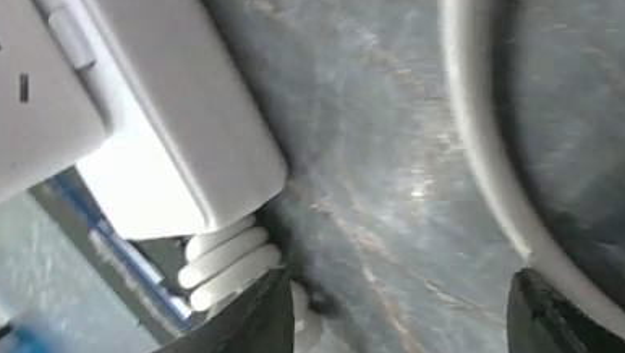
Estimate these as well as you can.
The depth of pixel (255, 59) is 7.5in.
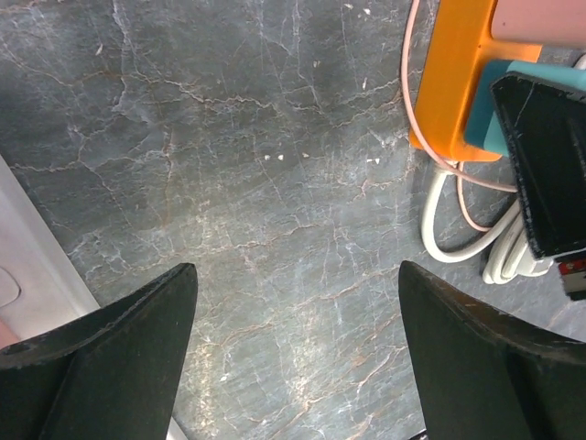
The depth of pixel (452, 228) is 11.0in.
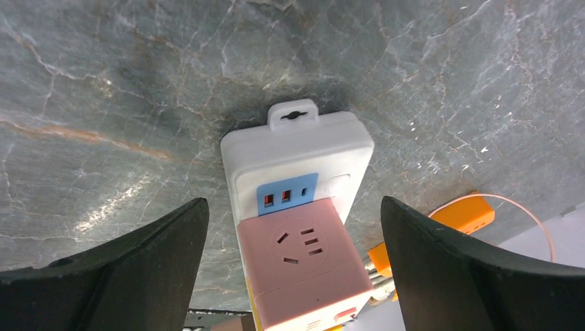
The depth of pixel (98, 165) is 5.7in.
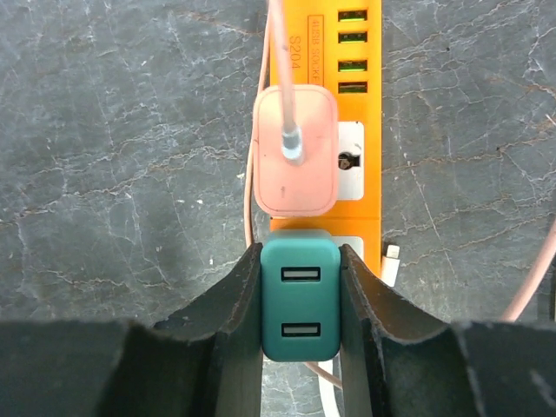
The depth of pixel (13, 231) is 8.8in.
